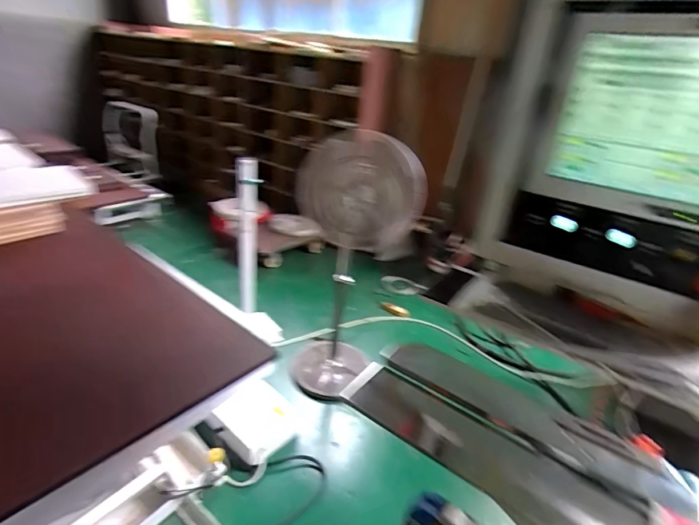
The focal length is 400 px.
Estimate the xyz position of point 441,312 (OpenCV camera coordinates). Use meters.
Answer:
(0.614, 0.335, 2.687)

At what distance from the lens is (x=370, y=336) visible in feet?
8.599

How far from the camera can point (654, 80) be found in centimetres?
71.1

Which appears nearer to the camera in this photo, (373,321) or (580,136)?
(580,136)

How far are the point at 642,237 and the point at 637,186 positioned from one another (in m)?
0.108

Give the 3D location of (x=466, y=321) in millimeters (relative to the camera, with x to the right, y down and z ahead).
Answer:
(754, 382, 2588)

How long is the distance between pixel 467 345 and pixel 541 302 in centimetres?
183.3

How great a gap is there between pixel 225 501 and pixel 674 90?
177.9cm

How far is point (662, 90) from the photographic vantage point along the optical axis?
0.707m

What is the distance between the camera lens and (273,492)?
1.576 m

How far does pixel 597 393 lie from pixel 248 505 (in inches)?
73.36

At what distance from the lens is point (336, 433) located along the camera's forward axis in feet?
6.109

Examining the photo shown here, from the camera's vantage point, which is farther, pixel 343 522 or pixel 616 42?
pixel 343 522

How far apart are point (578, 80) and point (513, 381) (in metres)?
2.017

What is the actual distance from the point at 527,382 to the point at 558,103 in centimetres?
194.3

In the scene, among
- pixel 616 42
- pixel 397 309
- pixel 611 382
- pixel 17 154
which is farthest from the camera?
pixel 397 309

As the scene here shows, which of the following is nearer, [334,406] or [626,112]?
[626,112]

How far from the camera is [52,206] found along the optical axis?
132.8 cm

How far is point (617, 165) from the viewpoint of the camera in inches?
30.81

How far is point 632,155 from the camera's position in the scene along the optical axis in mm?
760

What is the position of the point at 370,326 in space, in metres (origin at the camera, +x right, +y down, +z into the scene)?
(0.139, 0.414, 2.608)

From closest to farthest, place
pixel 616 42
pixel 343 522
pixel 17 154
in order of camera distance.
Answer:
1. pixel 616 42
2. pixel 343 522
3. pixel 17 154

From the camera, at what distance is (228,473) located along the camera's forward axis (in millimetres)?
1576
